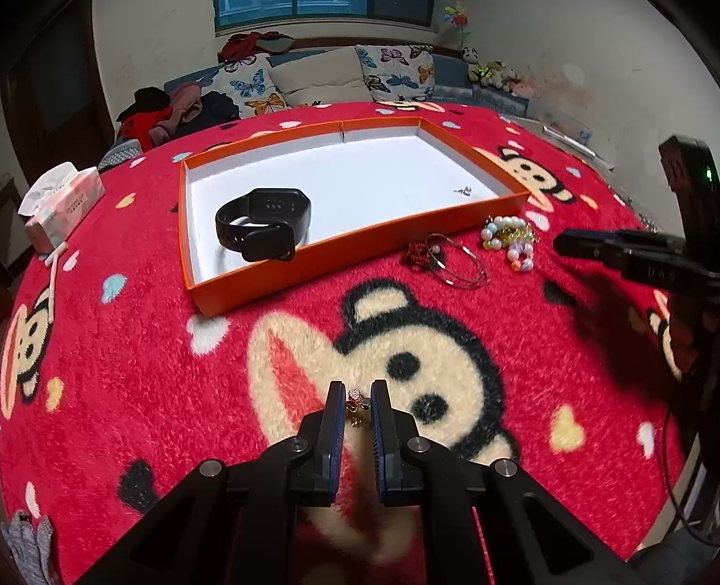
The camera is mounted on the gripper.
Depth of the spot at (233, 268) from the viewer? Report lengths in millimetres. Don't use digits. One hundred eighty-four millimetres.
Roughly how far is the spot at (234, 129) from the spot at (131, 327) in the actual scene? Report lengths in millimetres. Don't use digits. Three hundred fifty-five millimetres.
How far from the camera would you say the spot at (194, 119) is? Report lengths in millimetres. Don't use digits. One thousand forty-five millimetres.
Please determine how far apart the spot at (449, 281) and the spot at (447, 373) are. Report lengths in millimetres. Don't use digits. Sixty-seven millimetres.
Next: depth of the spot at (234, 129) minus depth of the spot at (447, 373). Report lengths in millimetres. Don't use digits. Two hundred eighteen millimetres.
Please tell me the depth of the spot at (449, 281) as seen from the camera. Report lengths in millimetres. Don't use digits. One hundred eighty-eight millimetres.
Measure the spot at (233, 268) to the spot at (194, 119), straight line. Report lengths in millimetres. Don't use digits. One thousand four hundred seventeen millimetres.
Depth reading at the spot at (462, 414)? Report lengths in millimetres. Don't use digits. One hundred thirty-three millimetres.
